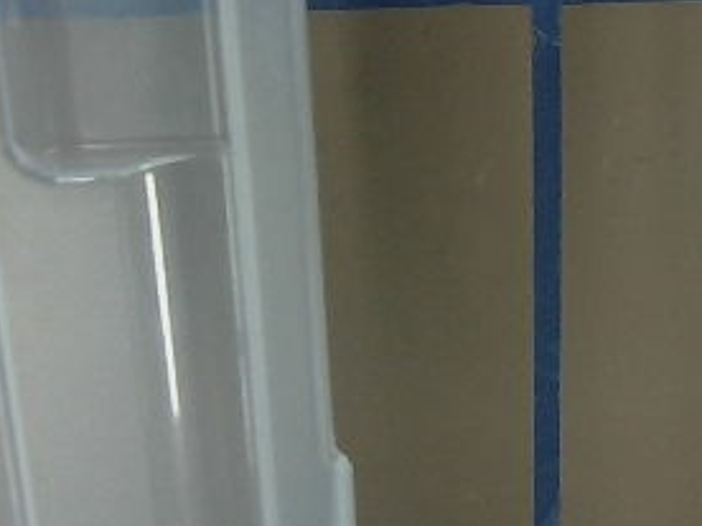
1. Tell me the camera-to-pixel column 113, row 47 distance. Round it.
40 cm
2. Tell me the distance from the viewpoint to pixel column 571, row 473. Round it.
45 cm
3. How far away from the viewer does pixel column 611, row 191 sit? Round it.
41 cm
